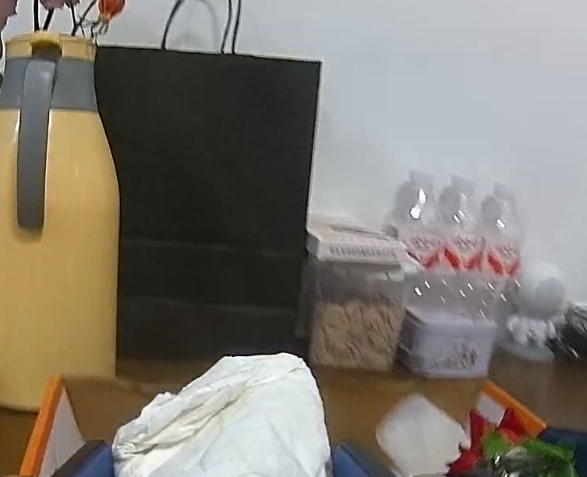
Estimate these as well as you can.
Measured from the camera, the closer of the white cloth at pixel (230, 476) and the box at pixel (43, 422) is the white cloth.
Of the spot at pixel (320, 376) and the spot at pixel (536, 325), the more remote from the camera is the spot at pixel (536, 325).
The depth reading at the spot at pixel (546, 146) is 793 millimetres.
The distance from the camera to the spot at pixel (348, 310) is 629 millimetres.
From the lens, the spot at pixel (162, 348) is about 603 millimetres away.
